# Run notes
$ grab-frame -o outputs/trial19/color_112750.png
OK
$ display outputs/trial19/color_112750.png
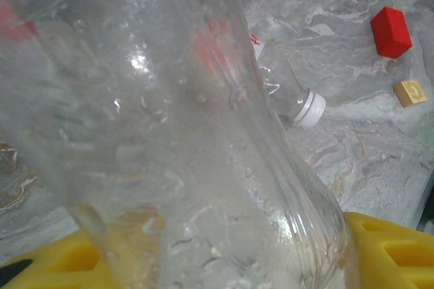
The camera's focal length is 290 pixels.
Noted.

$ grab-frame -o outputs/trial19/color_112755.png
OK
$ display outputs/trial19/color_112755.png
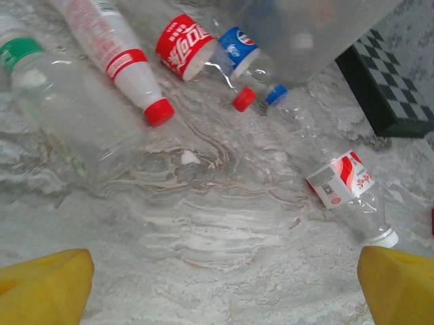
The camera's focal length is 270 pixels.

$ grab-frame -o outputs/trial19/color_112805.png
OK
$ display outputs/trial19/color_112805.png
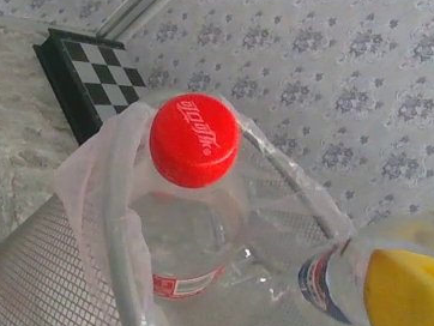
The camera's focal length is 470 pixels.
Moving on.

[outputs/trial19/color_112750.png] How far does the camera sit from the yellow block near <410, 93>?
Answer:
Depth: 0.350 m.
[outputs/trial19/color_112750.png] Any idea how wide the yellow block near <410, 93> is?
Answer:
Best guess: 0.032 m.
